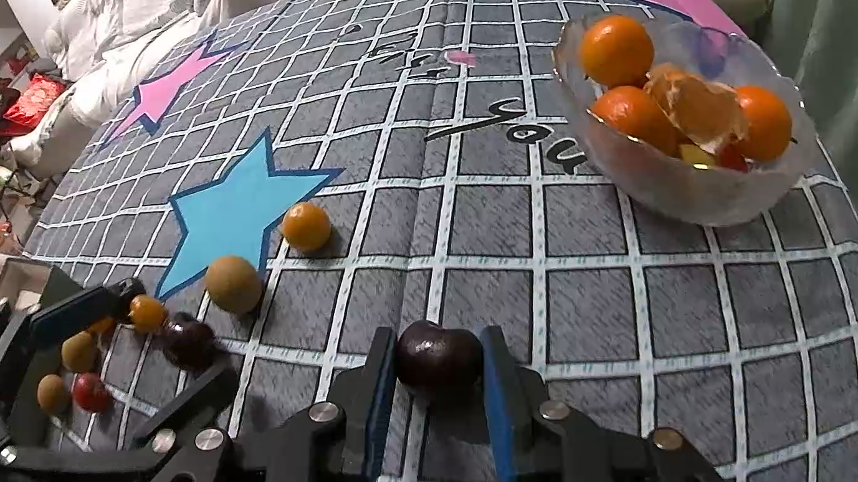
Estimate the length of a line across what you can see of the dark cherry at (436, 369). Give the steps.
Real size ≈ 2.0 cm
Opposite edges: (431, 392), (446, 328)
Size in pixels = √((446 - 431)² + (392 - 328)²) = 66 px
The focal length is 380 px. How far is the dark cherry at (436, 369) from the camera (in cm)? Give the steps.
Depth = focal length × real size / size in pixels = 380 × 2.0 / 66 = 11.5 cm
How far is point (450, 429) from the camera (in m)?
0.117
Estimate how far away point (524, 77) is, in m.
0.214
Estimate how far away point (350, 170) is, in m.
0.195
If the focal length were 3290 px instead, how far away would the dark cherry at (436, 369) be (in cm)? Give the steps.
Depth = focal length × real size / size in pixels = 3290 × 2.0 / 66 = 99.7 cm
